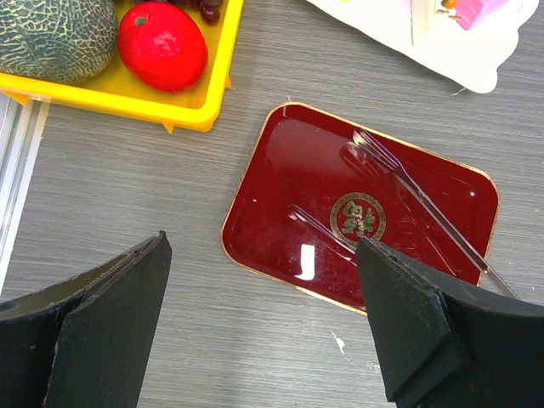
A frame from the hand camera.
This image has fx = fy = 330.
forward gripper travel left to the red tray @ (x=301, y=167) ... 6 in
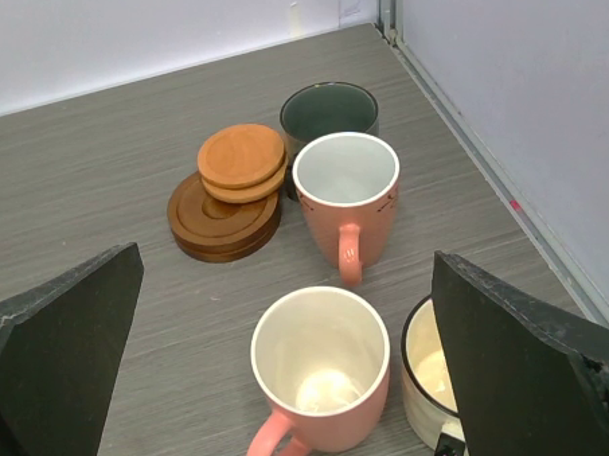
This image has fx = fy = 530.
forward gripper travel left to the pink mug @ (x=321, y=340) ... 3 in
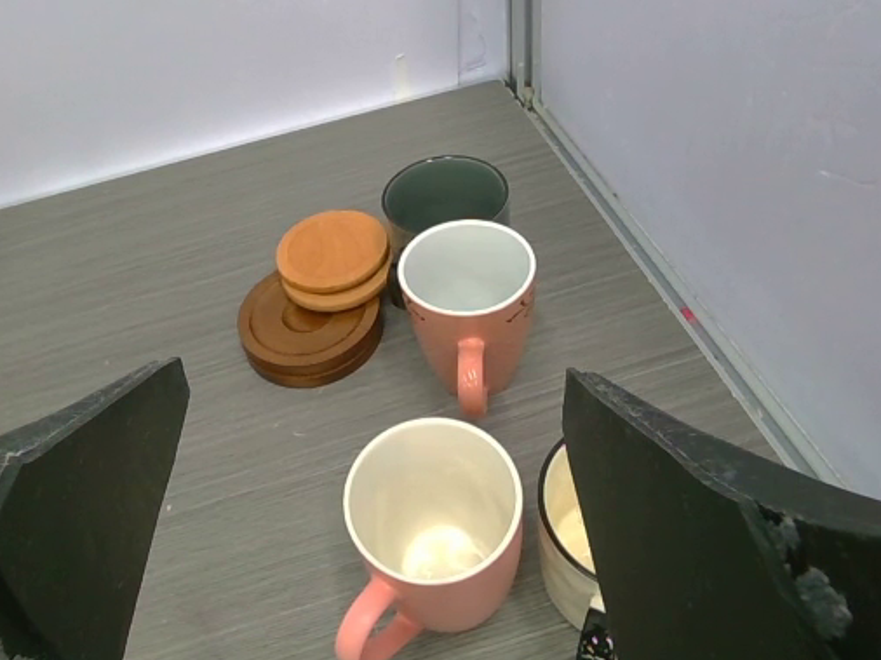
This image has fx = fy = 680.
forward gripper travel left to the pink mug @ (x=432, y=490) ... 3 in
